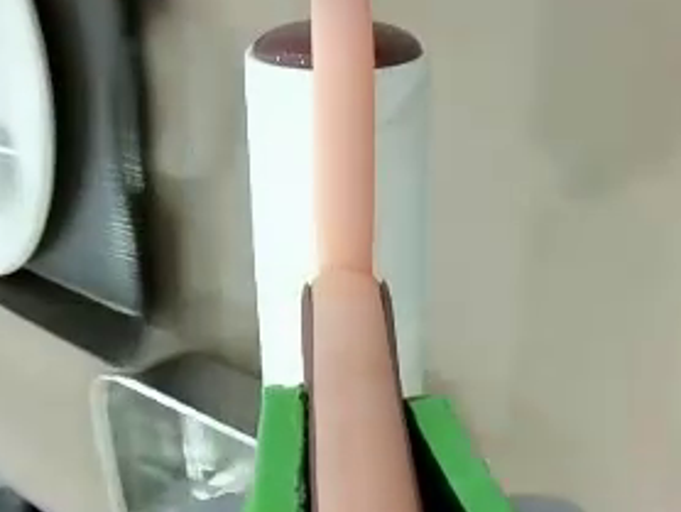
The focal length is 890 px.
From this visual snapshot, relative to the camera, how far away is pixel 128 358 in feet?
1.586

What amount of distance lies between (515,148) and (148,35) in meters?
0.200

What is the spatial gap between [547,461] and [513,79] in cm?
15.9

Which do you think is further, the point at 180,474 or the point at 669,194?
the point at 180,474

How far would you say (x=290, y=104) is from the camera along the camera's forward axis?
0.584 feet

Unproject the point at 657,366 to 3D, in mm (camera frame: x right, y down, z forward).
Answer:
(115, 41, 310)

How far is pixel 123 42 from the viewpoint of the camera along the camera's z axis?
0.417 meters

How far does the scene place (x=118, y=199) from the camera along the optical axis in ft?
1.534

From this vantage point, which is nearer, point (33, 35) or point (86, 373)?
point (33, 35)

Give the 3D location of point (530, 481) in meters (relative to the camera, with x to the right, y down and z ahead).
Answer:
(0.080, 0.097, 0.367)

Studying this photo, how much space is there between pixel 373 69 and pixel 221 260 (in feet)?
0.942

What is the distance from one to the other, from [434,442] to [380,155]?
68mm

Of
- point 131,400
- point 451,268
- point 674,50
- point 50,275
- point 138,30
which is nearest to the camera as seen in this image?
point 674,50

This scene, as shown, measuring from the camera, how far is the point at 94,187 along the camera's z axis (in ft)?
1.580

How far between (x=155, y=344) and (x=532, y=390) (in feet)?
0.780

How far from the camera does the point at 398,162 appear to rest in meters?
0.184

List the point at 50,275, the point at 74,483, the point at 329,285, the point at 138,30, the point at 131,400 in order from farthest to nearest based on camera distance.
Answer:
the point at 74,483 > the point at 50,275 > the point at 131,400 > the point at 138,30 > the point at 329,285

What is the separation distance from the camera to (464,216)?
339 millimetres

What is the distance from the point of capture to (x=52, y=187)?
50.6cm

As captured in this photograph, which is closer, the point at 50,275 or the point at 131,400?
the point at 131,400

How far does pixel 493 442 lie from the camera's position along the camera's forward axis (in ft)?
1.220

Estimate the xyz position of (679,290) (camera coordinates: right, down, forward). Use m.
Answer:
(0.117, 0.013, 0.293)

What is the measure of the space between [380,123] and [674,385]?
0.188 meters
